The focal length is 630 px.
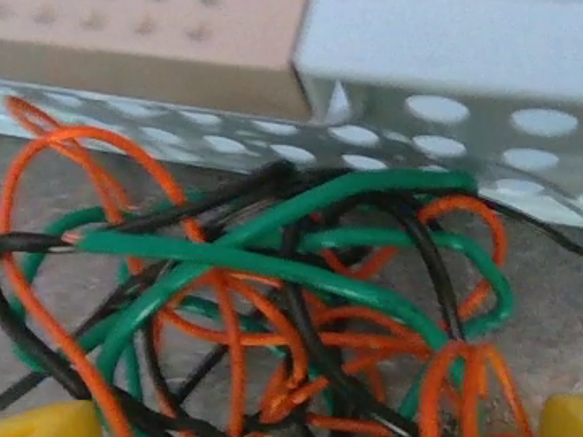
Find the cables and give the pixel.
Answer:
(278, 308)

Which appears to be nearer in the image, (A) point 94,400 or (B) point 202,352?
(A) point 94,400

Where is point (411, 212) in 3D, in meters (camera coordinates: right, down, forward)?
(0.020, -0.001, 0.107)

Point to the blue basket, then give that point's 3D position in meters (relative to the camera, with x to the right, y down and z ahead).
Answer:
(519,49), at (0.021, -0.016, 0.058)

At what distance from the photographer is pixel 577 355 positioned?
0.125m

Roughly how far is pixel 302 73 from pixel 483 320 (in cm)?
7.5

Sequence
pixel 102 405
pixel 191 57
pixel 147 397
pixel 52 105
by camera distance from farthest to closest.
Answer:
1. pixel 147 397
2. pixel 52 105
3. pixel 102 405
4. pixel 191 57

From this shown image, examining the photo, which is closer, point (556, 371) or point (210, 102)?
point (210, 102)

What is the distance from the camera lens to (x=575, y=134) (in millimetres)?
80

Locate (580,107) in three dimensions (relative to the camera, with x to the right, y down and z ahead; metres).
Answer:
(0.028, -0.011, 0.061)

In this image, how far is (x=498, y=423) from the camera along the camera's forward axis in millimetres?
125

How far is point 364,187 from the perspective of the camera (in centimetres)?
10.0

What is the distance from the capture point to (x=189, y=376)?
141 mm

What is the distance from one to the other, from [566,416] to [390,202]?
42mm

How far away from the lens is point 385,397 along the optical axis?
13.0 centimetres

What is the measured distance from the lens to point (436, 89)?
61 millimetres

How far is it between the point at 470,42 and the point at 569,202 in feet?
0.213

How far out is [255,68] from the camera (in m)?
0.064

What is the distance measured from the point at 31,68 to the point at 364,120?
1.75 inches
